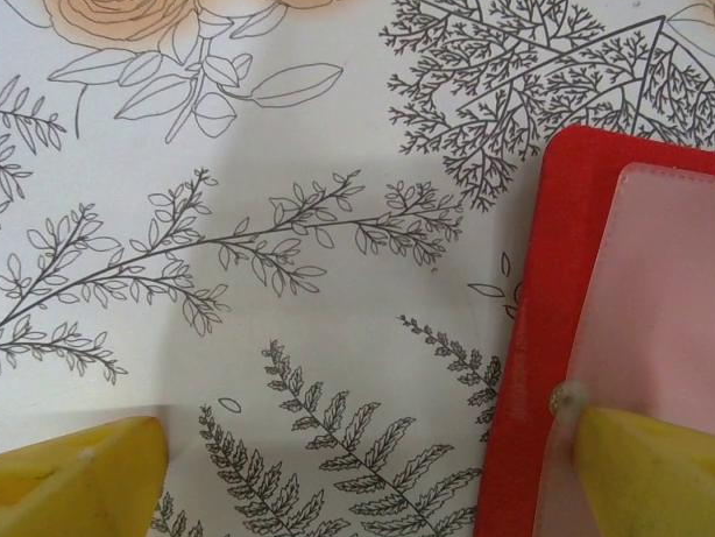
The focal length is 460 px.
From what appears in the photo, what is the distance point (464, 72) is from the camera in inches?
3.88

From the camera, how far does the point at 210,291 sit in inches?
3.83

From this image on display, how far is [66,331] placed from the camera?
3.84 inches

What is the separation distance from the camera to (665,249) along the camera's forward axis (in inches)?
3.63

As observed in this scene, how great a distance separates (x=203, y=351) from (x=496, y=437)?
0.064m

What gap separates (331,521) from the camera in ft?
0.312

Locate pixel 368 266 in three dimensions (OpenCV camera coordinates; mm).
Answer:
(2, 0, 97)

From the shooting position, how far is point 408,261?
9.7 centimetres

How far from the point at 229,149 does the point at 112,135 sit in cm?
2.6

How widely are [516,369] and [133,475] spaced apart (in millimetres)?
77

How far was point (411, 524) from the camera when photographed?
0.311 ft

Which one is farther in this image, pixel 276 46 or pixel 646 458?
pixel 276 46

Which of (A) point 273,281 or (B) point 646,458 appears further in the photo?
(A) point 273,281

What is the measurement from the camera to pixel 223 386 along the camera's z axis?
0.317 ft

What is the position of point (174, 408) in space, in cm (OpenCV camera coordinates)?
(-3.9, 3.0, 9.6)

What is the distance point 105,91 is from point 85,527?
85 millimetres

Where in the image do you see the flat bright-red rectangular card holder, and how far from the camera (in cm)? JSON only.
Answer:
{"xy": [525, 339], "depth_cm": 9.3}
